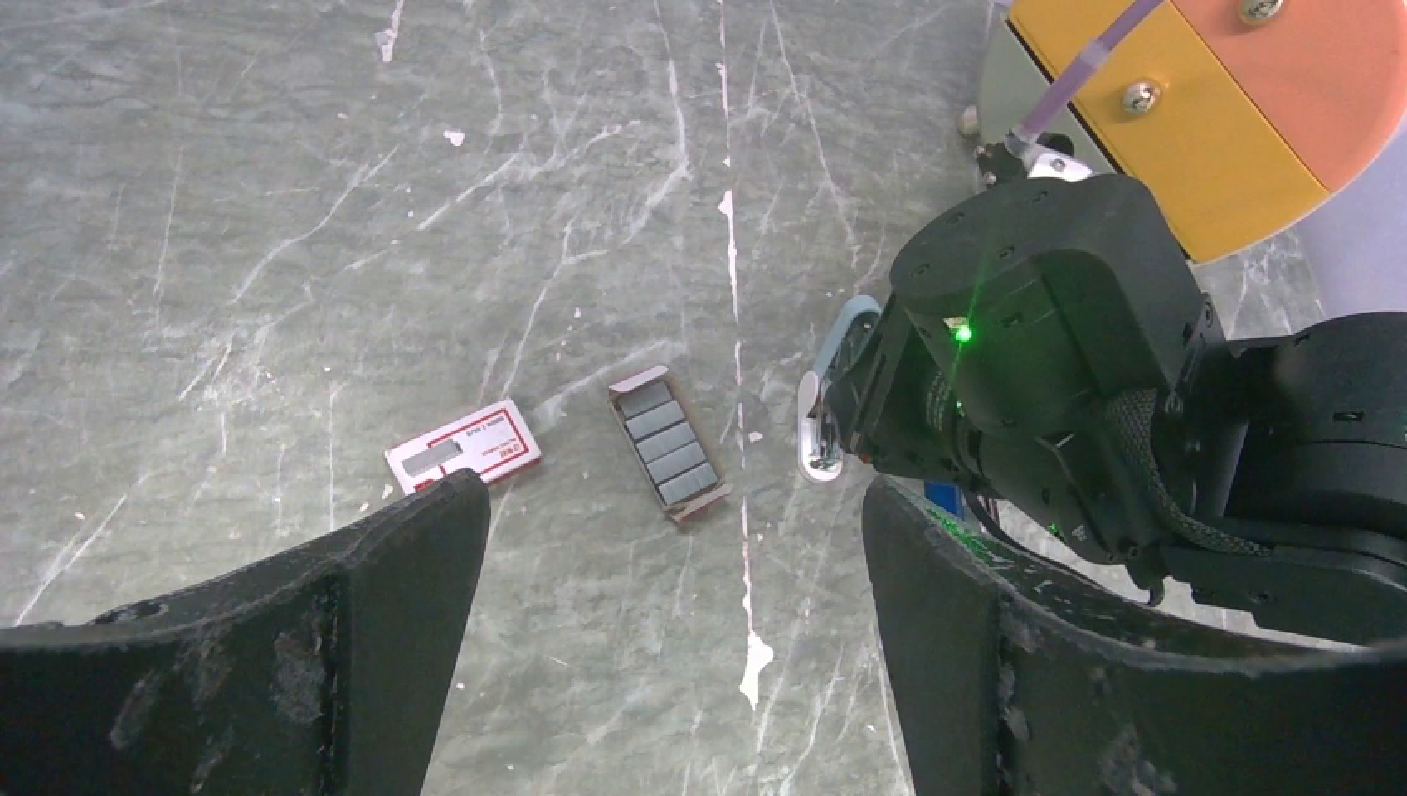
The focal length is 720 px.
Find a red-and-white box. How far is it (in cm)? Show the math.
Pixel: (485, 443)
Opposite edges: (398, 483), (526, 428)
Size in pixels = √((526 - 398)² + (483 - 428)²) = 139 px
Real size ≈ 6.7 cm
Distance = focal length × real size / size in pixels = 720 × 6.7 / 139 = 34.7 cm
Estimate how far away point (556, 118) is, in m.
0.47
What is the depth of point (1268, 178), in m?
0.42
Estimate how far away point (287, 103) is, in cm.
41.1
